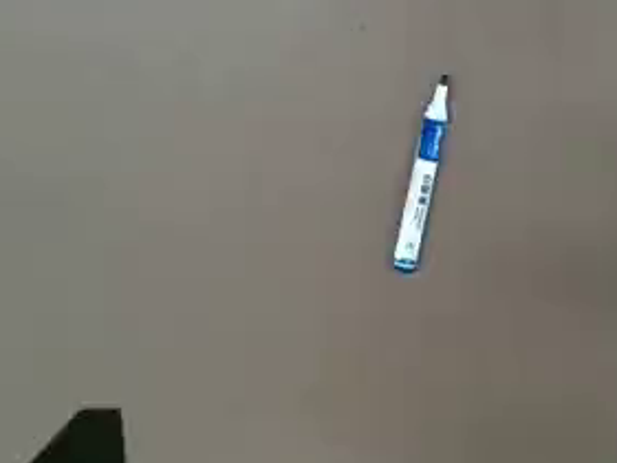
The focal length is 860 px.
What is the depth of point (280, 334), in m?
0.604
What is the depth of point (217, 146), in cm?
59.1
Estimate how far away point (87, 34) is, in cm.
58.4
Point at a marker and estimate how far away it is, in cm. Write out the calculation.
Position in the image: (437, 115)
Edge pixels: (403, 272), (444, 75)
Span in the image = √((444 - 403)² + (272 - 75)²) = 201 px
Physical span ≈ 13.6 cm
Depth = focal length × physical span / span in the image = 860 × 13.6 / 201 = 58.2 cm
